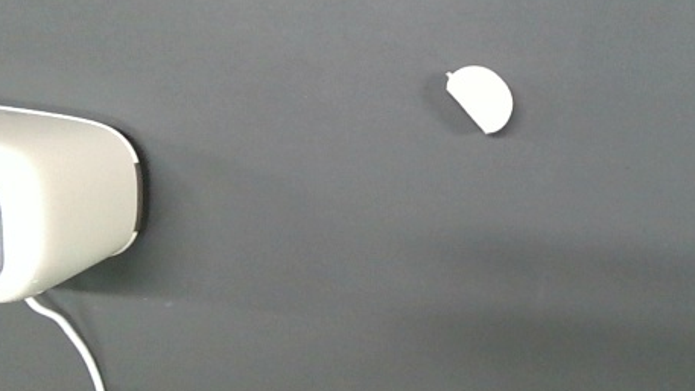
At its longest, the bun measures roughly 65 mm.
The camera's distance to the bun comes out to 533 mm.
The true width of the bun is 46 mm.
